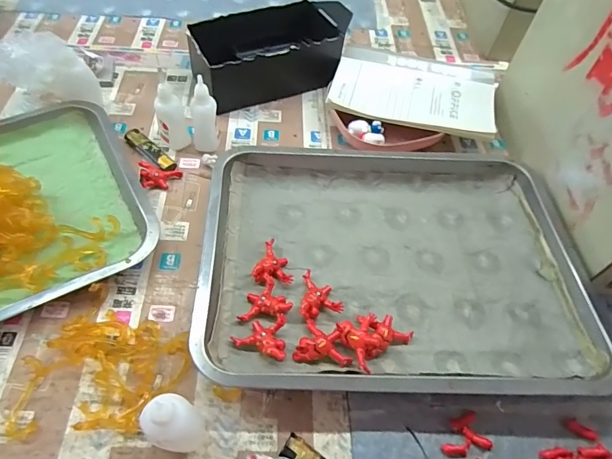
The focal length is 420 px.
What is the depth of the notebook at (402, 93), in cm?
52.8
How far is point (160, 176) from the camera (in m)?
0.463
